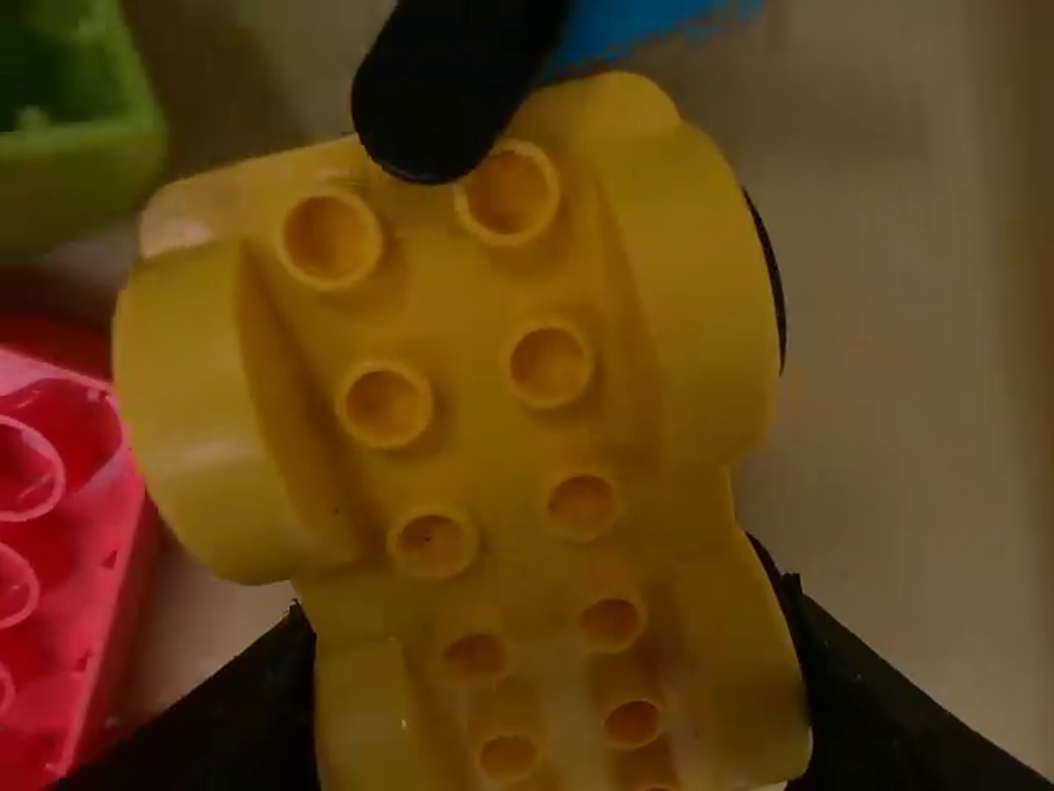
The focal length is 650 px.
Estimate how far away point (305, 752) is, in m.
0.069
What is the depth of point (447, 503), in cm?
6.4
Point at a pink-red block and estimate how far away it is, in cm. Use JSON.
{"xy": [58, 544], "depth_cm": 8.4}
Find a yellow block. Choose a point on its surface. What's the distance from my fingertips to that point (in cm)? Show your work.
Where the fingertips would meet: pixel (544, 635), depth ~ 9.5 cm
Yellow block: pixel (478, 379), depth ~ 6.1 cm
Ahead = object depth - fingertip depth = 6.1 - 9.5 = -3.4 cm
Right of the fingertips ~ -0.6 cm
Down from the fingertips ~ -3.6 cm
Distance = sqrt(ahead**2 + right**2 + down**2) = sqrt((-3.4)**2 + (-0.6)**2 + (-3.6)**2) = 5.0 cm
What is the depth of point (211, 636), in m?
0.100
